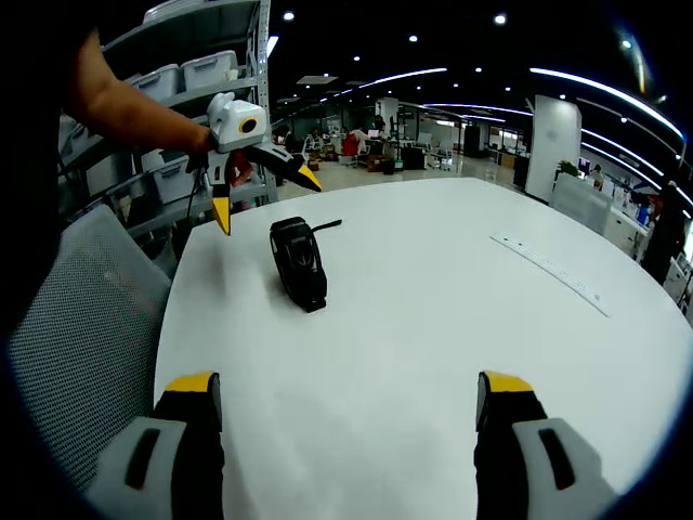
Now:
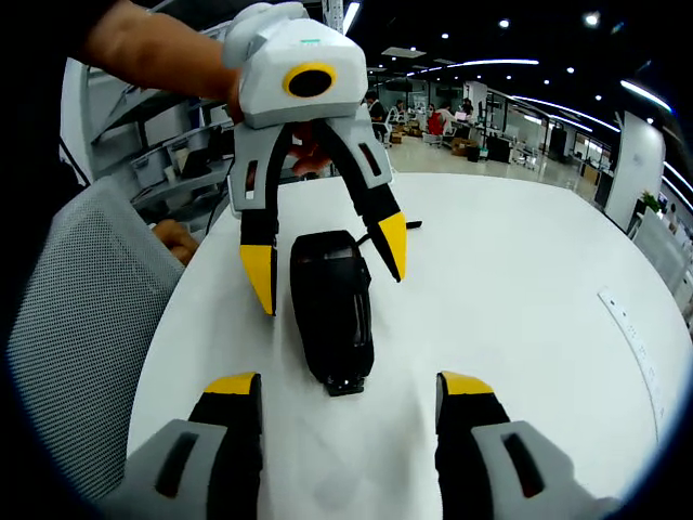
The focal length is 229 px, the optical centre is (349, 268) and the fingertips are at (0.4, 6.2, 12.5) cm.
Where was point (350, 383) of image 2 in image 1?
[316, 302]
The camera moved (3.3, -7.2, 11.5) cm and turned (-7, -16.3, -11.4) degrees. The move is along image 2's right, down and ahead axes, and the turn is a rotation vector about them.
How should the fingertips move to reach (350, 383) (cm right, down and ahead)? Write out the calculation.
Same point in image 1: (316, 302)
Lens distortion: too large to triangulate
Depth by eye ≈ 13.3 cm
Right of the camera ≈ 0.0 cm
Down from the camera ≈ 7.4 cm
From the fingertips = (right, down, depth) − fingertips = (0.0, 7.4, 13.3) − (0.4, 6.2, 12.5) = (-0.4, 1.2, 0.8) cm
Between the fingers? maybe
